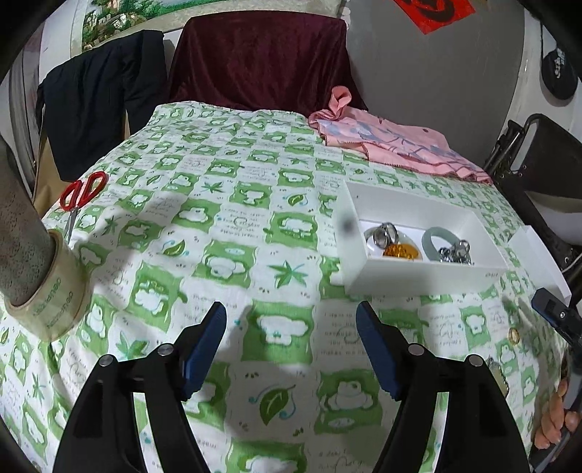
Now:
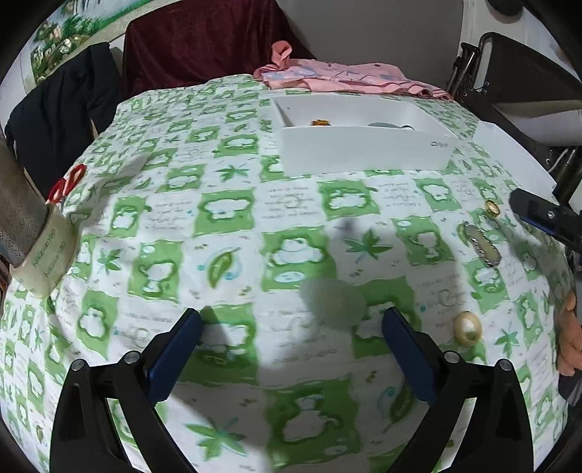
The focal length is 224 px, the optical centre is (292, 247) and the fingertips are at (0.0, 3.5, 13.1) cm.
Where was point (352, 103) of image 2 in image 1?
[416, 205]
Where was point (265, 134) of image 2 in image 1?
[324, 220]
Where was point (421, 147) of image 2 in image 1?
[476, 279]
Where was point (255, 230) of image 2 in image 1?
[313, 367]
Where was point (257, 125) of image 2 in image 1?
[315, 202]
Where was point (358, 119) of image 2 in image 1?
[419, 221]
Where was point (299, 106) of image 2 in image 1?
[367, 197]
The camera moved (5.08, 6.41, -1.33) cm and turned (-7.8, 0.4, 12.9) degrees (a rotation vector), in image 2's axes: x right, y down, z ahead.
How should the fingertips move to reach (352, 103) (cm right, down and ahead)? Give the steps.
Match in image 1: (416, 205)
Lens distortion: too large to triangulate
Depth by eye: about 21.7 cm
Right of the camera: about 7.1 cm
Down from the camera: about -16.9 cm
Offset = (right, down, depth) - fingertips = (7.1, -16.9, 21.7) - (0.0, 3.5, 13.1) = (7.1, -20.4, 8.6) cm
Between the fingers? no
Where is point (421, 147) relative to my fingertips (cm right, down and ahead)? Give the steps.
Match in image 1: (476, 279)
Lens distortion: too large to triangulate
Depth by eye: about 17.4 cm
Right of the camera: about 12.4 cm
Down from the camera: about -9.6 cm
Offset = (right, down, depth) - fingertips = (12.4, -9.6, 17.4) - (0.0, 3.5, 13.1) = (12.4, -13.1, 4.3) cm
Between the fingers? no
